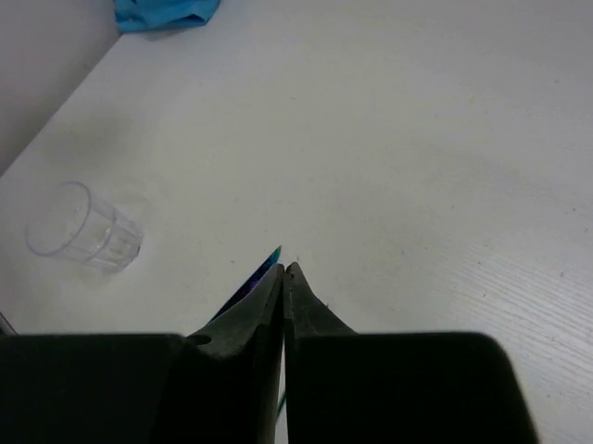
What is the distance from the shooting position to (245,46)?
52.4 centimetres

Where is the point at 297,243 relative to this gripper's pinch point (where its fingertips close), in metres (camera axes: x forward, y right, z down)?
(0.222, 0.005, 0.000)

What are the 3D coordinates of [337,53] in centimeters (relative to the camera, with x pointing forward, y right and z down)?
(46.1, 5.0, -21.7)

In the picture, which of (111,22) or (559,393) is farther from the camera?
(111,22)

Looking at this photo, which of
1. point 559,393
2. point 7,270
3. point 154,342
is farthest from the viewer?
point 7,270

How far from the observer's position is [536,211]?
314 mm

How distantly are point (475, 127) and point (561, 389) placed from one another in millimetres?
239

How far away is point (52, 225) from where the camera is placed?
1.292 ft

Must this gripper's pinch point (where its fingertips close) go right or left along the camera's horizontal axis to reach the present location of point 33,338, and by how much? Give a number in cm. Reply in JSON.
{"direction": "left", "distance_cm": 2.0}

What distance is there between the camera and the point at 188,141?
479 mm

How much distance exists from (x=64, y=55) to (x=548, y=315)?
2.470 feet

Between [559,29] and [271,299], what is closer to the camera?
[271,299]

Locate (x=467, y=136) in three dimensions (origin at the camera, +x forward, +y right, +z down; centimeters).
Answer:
(36.0, 16.7, -8.8)

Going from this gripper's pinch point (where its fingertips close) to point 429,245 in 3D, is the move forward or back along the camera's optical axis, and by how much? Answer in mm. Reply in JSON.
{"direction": "forward", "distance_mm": 181}

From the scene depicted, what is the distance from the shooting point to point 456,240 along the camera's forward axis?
324mm

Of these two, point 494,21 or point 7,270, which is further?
point 7,270

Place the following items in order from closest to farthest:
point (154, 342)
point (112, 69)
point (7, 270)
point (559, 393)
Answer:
point (154, 342)
point (559, 393)
point (7, 270)
point (112, 69)

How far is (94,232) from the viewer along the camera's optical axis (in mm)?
372

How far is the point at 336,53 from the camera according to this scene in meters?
0.46

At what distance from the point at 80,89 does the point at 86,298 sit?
1.255 feet

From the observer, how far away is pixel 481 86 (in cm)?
37.8

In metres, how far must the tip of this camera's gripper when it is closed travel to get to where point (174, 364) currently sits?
0.12

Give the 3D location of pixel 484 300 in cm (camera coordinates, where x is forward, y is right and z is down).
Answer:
(29.9, 15.3, 6.2)

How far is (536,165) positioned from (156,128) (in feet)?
1.51

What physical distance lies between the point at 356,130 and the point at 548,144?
0.602 feet

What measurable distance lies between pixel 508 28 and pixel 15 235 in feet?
2.23

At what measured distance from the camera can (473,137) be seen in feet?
1.18
